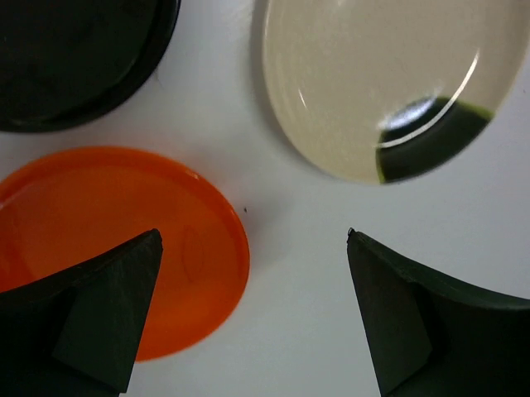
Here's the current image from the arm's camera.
how much left or right till im lined up with the orange plate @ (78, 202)
Give it in centimeters. Roughly is fine. Answer: Left 10 cm.
Tool tip moves 5 cm along its heading. Still short of the orange plate afterwards? Answer yes or no. Answer: No.
